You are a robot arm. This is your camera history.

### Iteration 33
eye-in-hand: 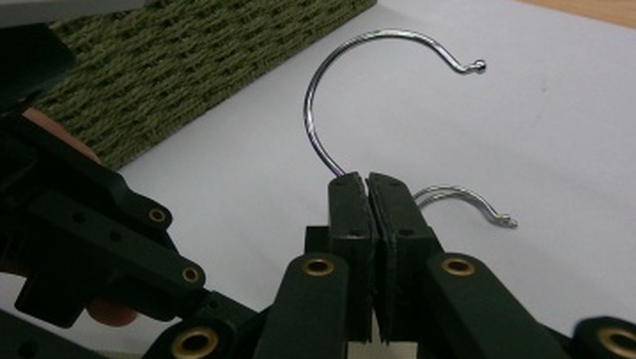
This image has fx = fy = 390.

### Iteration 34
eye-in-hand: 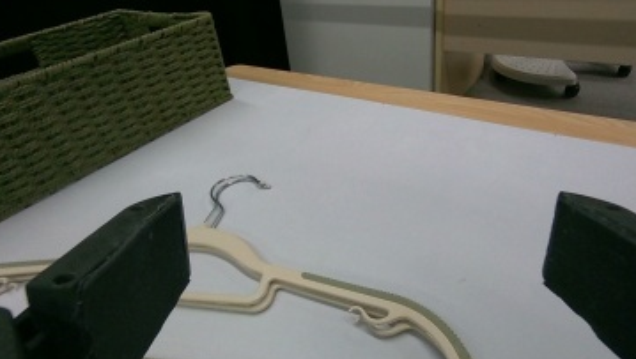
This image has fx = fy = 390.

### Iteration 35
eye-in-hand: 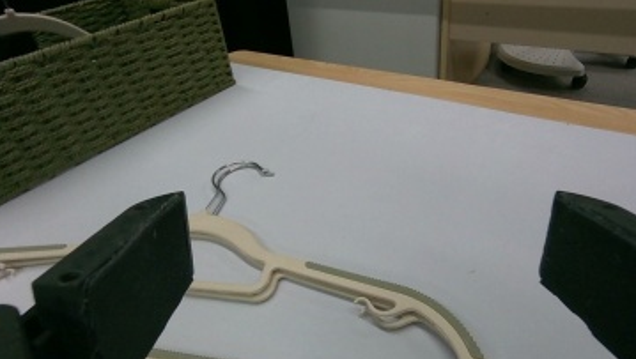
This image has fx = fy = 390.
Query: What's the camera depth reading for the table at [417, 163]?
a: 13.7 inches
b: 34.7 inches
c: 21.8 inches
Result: a
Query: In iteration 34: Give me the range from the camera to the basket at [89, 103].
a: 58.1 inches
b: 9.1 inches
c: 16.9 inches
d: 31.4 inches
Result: c
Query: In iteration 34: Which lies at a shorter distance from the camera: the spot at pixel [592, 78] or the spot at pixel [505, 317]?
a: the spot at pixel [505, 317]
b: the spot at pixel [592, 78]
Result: a
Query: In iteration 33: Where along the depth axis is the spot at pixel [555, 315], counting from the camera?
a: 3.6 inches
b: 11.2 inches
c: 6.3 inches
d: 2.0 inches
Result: c
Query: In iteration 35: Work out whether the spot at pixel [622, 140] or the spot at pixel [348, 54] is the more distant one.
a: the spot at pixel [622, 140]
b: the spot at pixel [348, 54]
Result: b
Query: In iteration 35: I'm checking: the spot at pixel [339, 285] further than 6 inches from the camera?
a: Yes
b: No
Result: a
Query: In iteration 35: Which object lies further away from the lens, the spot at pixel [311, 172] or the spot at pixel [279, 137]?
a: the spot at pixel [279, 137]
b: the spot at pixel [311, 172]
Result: a
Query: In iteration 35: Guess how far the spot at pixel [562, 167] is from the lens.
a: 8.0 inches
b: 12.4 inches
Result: b
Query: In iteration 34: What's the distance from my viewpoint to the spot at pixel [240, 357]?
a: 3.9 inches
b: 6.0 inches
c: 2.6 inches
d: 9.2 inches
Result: d
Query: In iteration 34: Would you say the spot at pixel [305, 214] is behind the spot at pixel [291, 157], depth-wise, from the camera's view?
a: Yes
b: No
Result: b
